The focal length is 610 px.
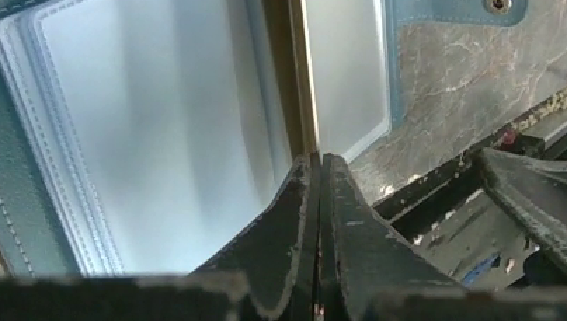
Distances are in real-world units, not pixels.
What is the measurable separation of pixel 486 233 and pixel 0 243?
30.9 cm

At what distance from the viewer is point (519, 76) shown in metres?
0.36

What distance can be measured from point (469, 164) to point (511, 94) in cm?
5.0

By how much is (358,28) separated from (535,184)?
8.4 cm

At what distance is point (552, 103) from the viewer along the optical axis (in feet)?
1.41

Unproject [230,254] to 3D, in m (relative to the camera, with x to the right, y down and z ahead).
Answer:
(-0.007, 0.013, 0.090)

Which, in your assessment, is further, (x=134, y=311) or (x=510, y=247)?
(x=510, y=247)

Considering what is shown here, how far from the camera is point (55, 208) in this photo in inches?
6.05

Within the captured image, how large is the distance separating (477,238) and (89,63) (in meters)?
0.30

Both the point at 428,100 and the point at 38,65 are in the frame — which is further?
the point at 428,100

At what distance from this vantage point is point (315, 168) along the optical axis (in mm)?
133

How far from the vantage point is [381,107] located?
245 millimetres

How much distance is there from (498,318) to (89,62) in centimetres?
12.8

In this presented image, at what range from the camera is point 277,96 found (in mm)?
196

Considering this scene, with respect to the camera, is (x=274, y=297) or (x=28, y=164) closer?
(x=274, y=297)

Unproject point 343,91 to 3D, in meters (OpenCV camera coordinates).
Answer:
(0.022, -0.025, 0.216)

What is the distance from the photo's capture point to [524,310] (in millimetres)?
33

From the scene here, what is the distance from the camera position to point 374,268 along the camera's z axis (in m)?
0.08

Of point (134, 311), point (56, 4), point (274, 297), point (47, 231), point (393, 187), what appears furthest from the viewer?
point (393, 187)

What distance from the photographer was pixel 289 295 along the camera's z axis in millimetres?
72

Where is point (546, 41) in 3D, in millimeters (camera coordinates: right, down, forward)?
(172, -77, 378)

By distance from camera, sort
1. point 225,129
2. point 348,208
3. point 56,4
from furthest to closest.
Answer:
point 225,129 > point 56,4 > point 348,208

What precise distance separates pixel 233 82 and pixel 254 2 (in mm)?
24
